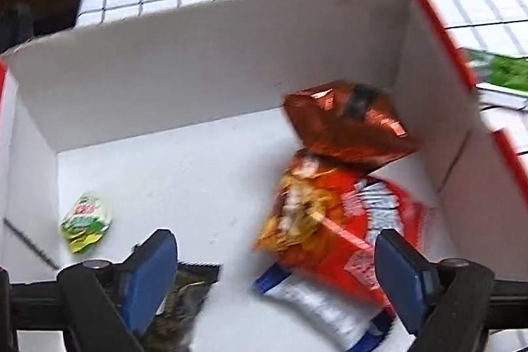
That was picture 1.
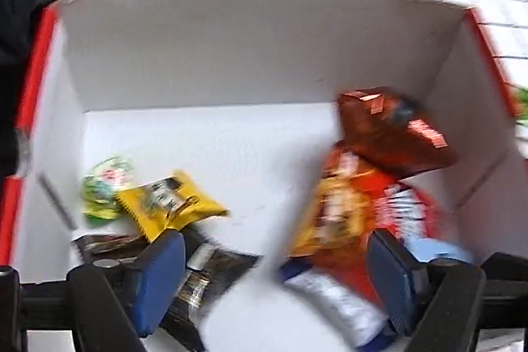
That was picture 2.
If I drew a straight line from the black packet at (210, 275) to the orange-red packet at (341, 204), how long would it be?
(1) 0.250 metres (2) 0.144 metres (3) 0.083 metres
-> 3
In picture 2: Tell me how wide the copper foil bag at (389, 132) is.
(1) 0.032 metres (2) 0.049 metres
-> 2
